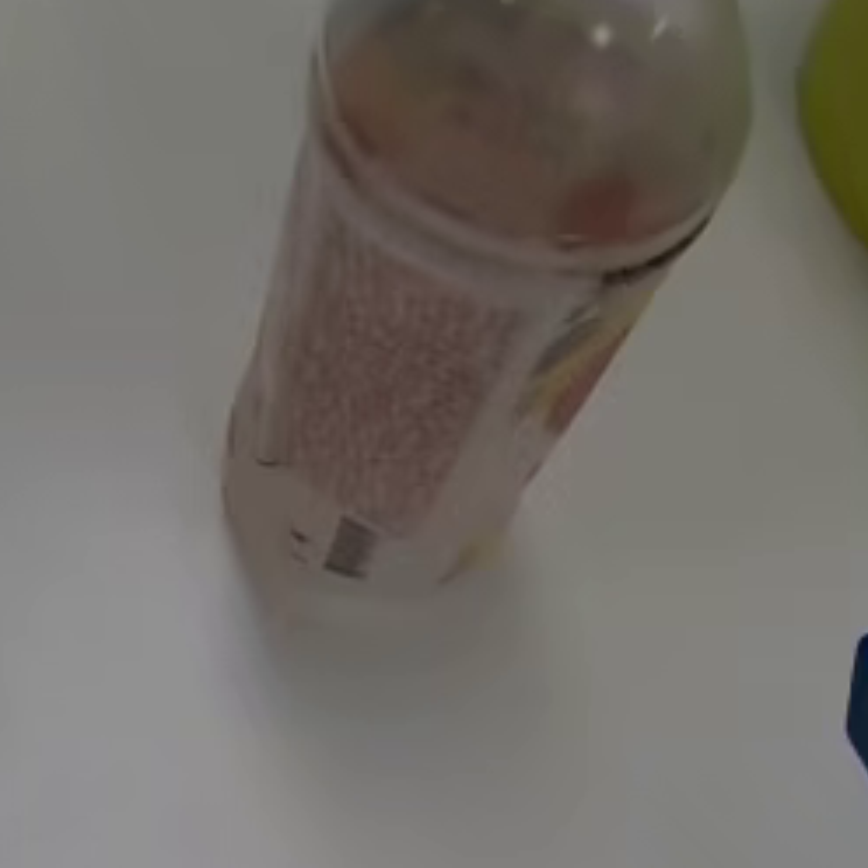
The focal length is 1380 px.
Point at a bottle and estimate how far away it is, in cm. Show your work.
Pixel: (505, 131)
Edges: (311, 84), (731, 180)
Size in pixels = √((731 - 311)² + (180 - 84)²) = 431 px
Actual size ≈ 6.3 cm
Distance = focal length × actual size / size in pixels = 1380 × 6.3 / 431 = 20.2 cm
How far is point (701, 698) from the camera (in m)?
0.314
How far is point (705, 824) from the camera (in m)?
0.299
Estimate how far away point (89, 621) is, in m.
0.294
